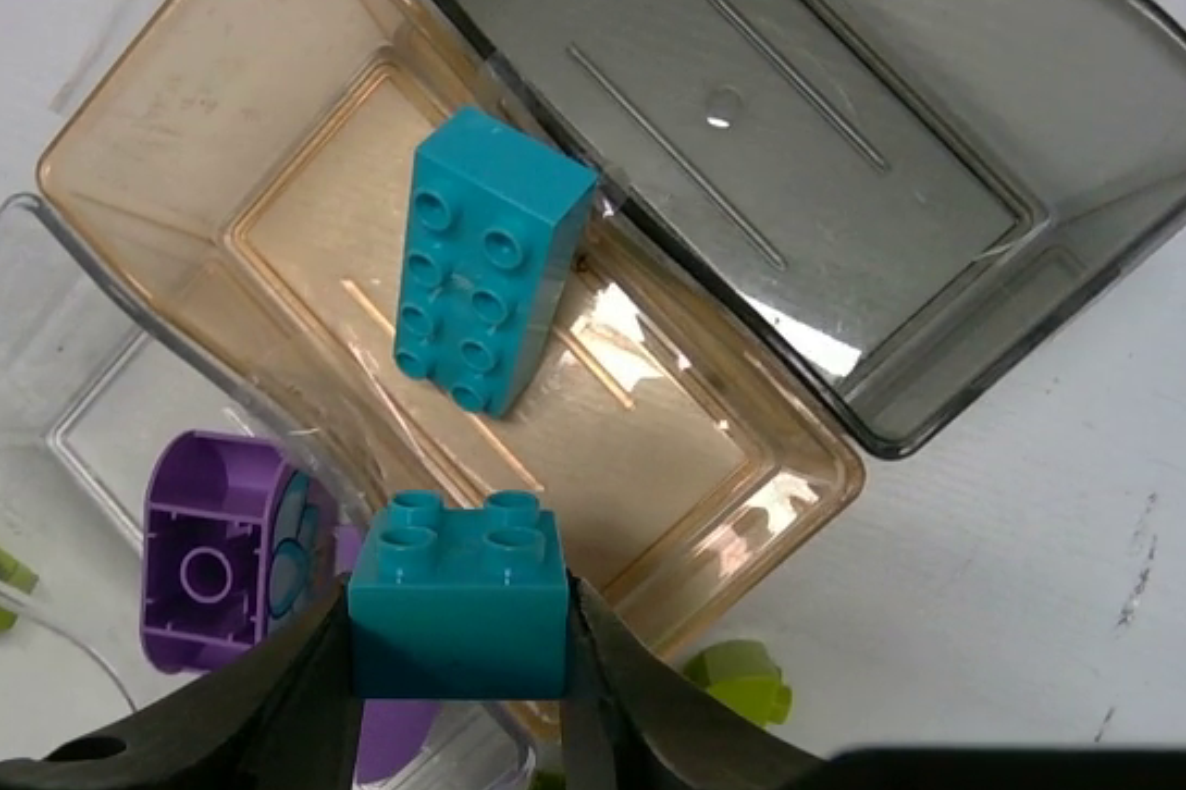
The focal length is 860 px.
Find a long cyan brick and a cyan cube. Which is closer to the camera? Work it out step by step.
Long cyan brick: pixel (490, 262), depth ≈ 16.8 cm
Cyan cube: pixel (458, 577), depth ≈ 13.1 cm
Compare the depths: 13.1 < 16.8
Closer: cyan cube
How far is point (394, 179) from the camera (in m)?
0.226
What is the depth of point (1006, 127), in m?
0.190
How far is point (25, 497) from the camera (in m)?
0.256
